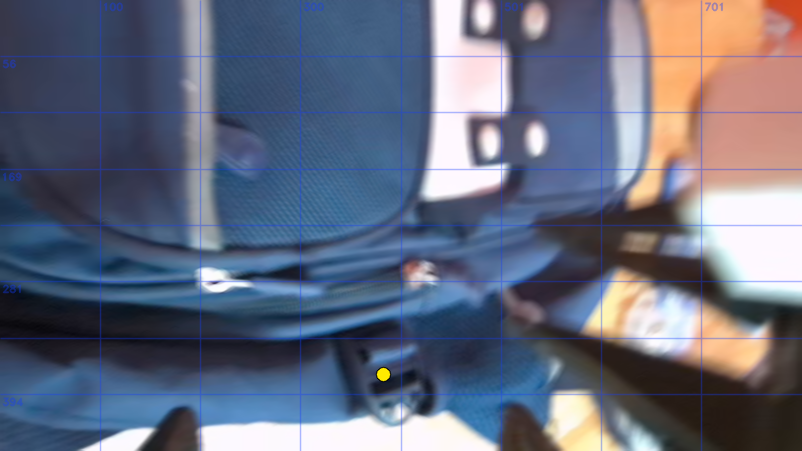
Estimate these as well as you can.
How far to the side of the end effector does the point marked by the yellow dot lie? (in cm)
right: 1.7
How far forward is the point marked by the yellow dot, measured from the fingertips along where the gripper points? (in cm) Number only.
7.3
